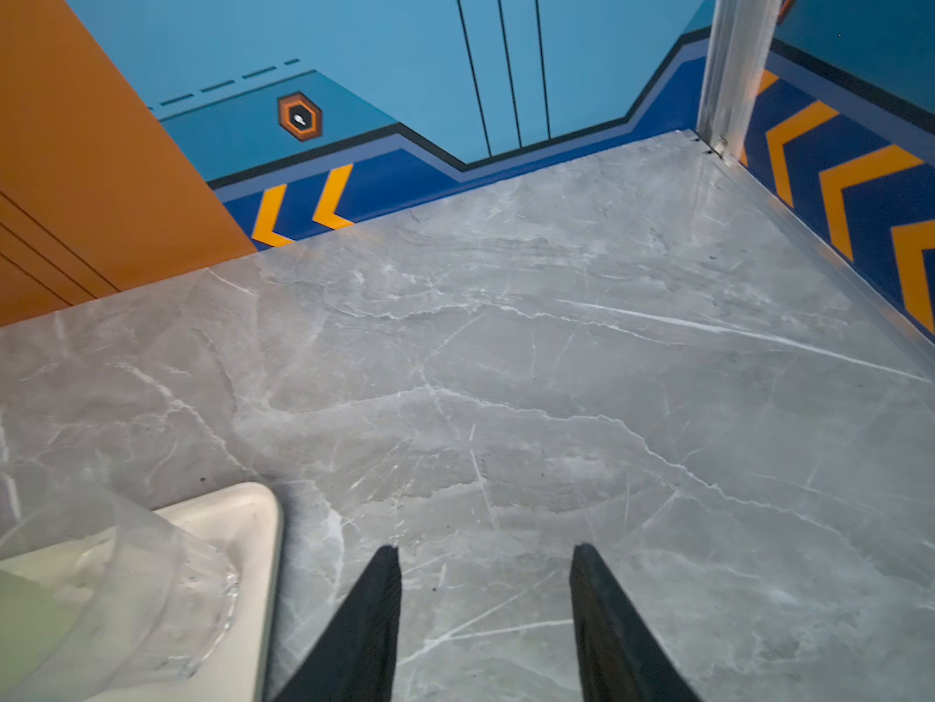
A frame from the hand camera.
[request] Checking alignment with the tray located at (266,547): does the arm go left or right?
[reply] left
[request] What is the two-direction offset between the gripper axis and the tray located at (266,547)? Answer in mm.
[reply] 140 left and 134 down
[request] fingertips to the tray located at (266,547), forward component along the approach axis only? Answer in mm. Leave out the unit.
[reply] 107
